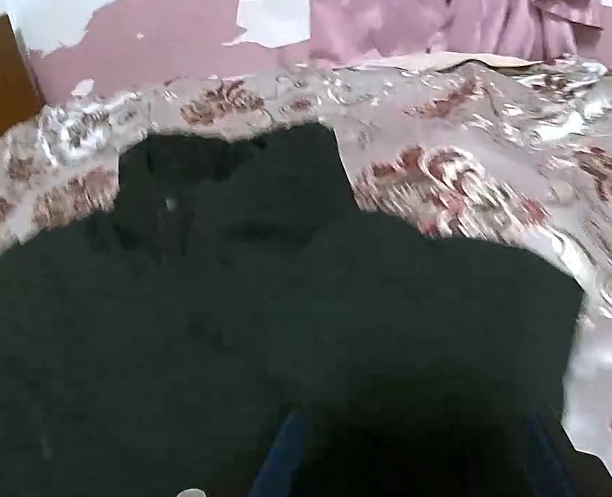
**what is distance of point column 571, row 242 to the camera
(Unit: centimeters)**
about 30.4 centimeters

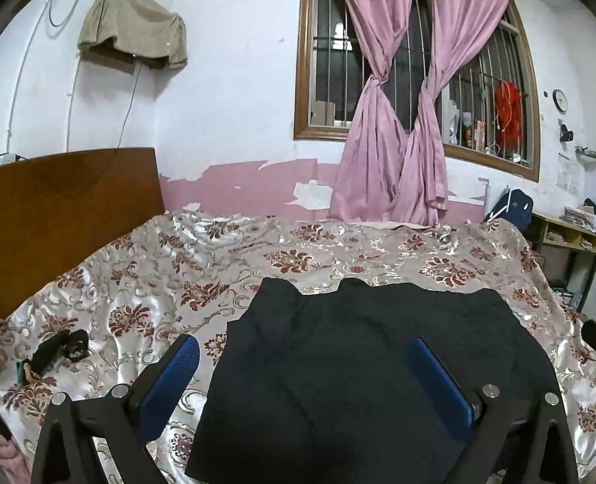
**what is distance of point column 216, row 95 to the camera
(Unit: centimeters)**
about 129.2 centimeters

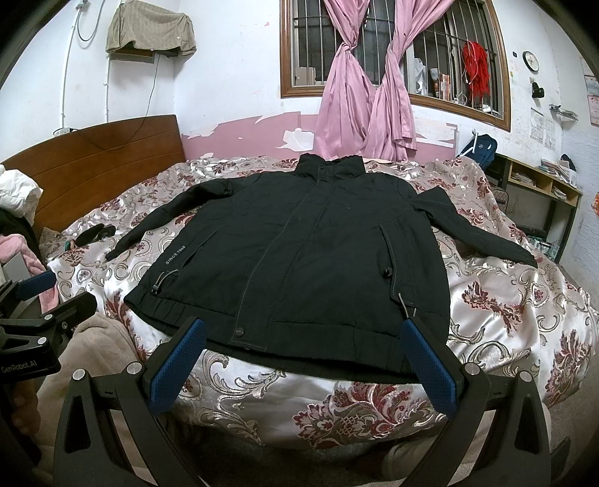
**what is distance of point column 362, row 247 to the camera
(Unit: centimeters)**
about 32.4 centimeters

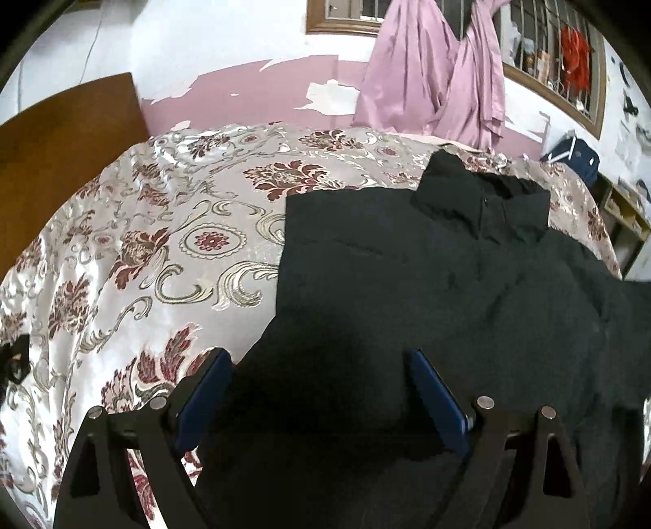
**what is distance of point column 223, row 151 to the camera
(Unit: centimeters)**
about 69.0 centimeters

